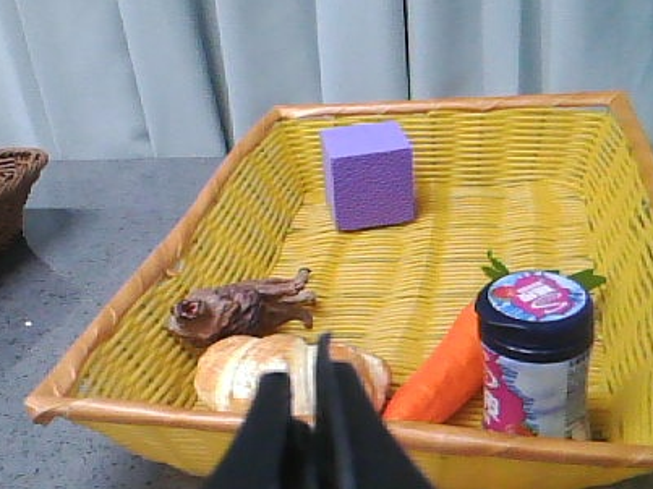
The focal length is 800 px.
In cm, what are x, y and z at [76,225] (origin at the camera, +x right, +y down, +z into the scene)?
(-22.1, -1.7, 70.0)

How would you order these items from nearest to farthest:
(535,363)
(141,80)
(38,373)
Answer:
(535,363), (38,373), (141,80)

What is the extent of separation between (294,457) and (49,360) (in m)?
0.44

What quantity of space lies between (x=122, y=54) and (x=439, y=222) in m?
0.40

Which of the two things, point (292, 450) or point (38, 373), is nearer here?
point (292, 450)

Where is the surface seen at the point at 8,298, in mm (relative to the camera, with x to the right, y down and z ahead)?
(-233, 40, 581)

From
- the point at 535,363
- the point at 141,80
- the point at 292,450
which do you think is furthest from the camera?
the point at 141,80

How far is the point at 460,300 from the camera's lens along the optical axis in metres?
0.51

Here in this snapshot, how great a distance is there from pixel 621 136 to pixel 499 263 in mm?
146

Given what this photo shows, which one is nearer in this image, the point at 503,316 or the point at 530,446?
the point at 530,446

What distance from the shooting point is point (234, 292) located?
0.44m

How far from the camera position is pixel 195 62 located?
2.589ft

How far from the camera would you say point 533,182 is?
63.4 centimetres

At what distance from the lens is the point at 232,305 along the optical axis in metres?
0.43

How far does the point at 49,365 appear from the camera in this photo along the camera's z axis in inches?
19.51

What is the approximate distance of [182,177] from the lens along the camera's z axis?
2.580 feet

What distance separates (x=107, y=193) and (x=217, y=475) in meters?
0.71

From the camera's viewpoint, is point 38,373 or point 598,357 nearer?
point 598,357

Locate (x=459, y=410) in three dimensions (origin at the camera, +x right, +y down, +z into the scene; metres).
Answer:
(0.064, 0.080, 0.392)

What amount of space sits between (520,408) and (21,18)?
673 mm

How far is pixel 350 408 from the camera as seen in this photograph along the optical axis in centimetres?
9.9

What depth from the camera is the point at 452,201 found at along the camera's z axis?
0.63m

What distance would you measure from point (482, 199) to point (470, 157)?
0.126 feet
